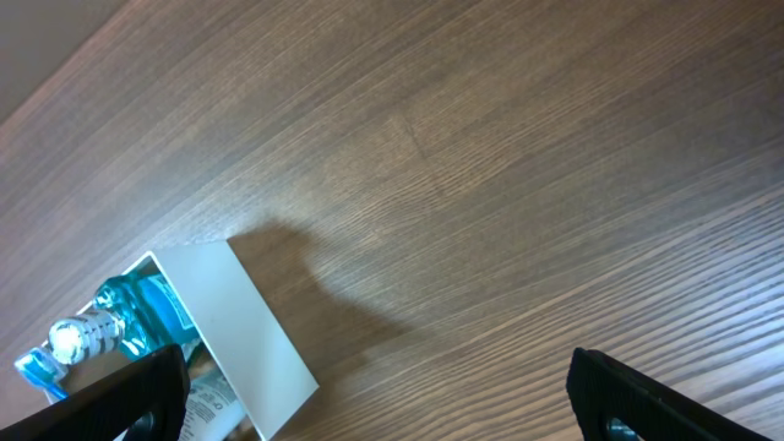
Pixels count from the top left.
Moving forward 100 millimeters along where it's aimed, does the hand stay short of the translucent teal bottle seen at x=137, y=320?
Yes
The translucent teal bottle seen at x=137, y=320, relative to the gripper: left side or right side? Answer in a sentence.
To reach the translucent teal bottle seen at x=137, y=320, the hand has to go left.
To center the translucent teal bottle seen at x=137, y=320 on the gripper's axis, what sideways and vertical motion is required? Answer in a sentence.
The sideways and vertical offset from the gripper's axis to the translucent teal bottle seen at x=137, y=320 is 194 millimeters to the left and 126 millimeters down.
